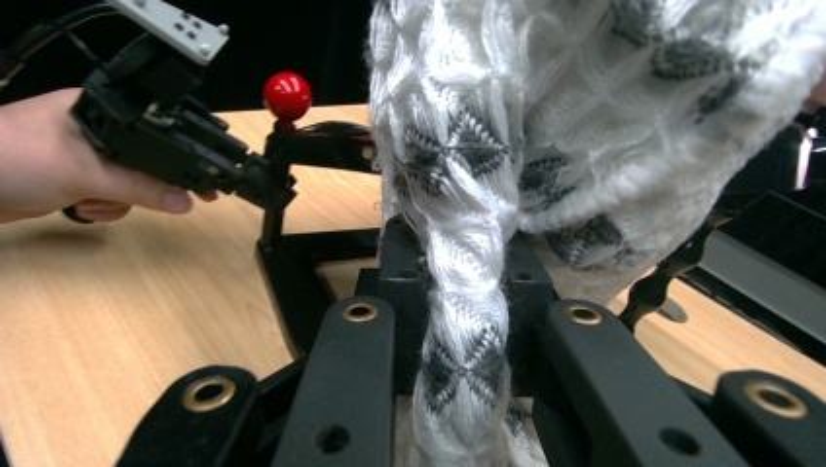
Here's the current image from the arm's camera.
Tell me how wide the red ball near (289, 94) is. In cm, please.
approximately 3.1 cm
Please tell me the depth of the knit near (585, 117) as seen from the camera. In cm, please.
approximately 8.5 cm
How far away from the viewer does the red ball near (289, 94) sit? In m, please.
approximately 0.286 m
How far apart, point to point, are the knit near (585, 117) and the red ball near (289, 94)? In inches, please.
approximately 9.6 in
